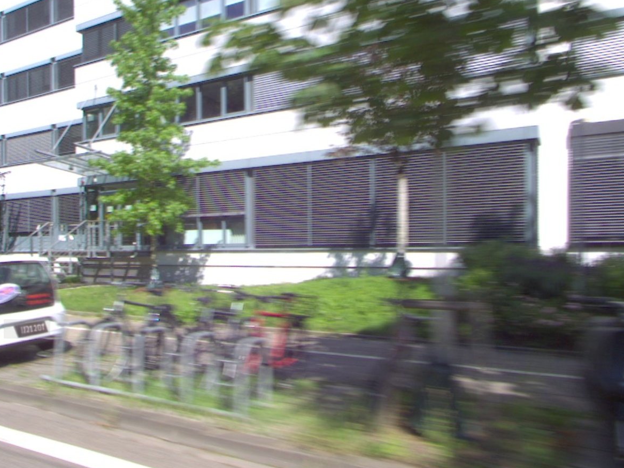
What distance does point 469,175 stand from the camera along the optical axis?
1471 cm

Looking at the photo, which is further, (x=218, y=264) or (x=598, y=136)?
(x=218, y=264)

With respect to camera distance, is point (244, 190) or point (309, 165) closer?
point (309, 165)

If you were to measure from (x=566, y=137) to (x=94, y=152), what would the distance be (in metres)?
14.2

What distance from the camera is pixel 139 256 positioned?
1937 centimetres

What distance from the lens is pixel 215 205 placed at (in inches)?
723

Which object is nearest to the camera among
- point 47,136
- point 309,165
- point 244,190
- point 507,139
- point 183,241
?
point 507,139

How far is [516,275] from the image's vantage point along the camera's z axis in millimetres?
9106

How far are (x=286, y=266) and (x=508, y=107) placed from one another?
41.7 feet

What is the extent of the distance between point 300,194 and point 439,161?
1256 cm

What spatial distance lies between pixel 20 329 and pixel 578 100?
6926 millimetres

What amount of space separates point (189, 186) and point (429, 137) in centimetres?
1554

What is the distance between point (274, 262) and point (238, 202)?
257cm

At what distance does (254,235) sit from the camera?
17.3m

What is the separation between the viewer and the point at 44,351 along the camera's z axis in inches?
297

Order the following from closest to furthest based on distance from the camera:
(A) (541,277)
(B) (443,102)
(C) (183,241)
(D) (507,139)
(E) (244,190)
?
(B) (443,102)
(A) (541,277)
(D) (507,139)
(E) (244,190)
(C) (183,241)

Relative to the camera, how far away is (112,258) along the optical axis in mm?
18625

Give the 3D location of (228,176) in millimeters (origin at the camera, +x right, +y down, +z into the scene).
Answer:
(-2927, -1913, 18105)

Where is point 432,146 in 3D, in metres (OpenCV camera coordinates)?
(0.94, -0.67, 4.31)

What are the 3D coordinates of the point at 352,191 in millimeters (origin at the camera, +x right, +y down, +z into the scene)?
(1174, -1197, 15895)

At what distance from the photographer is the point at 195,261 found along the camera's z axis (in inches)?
718

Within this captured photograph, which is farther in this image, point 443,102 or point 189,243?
point 189,243

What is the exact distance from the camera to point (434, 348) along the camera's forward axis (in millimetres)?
8020
